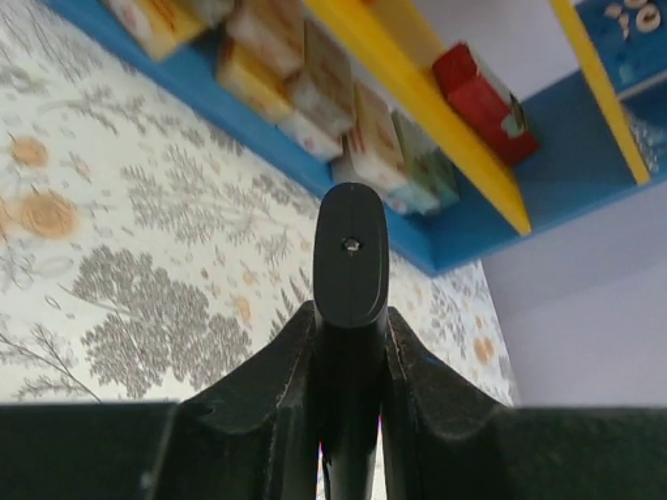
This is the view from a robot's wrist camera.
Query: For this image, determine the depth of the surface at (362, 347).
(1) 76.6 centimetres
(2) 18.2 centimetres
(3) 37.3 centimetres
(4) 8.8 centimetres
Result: (4)
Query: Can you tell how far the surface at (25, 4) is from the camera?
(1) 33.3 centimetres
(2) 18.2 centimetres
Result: (1)
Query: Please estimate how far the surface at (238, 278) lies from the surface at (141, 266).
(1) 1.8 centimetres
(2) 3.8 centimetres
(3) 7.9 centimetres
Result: (3)
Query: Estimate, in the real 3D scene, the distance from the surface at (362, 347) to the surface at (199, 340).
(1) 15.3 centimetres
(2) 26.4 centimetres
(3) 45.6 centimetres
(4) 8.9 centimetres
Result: (2)
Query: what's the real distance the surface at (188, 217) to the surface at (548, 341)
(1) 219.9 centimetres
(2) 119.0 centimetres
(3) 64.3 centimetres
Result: (3)
